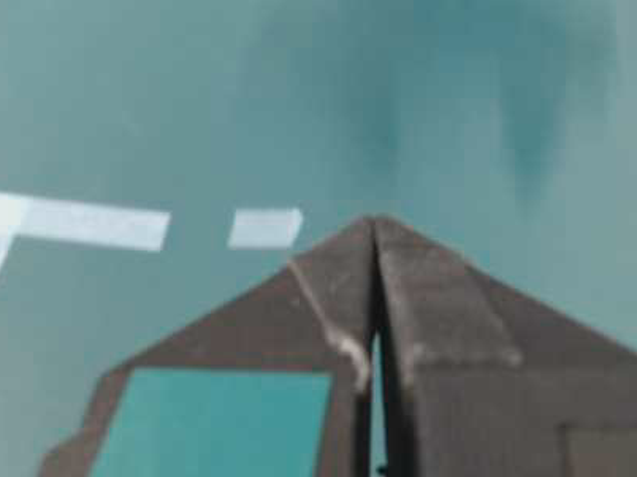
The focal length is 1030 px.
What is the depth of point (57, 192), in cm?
41.3
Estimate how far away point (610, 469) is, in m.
0.08
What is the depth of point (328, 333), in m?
0.10
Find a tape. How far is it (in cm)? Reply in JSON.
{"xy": [259, 230], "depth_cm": 40.5}
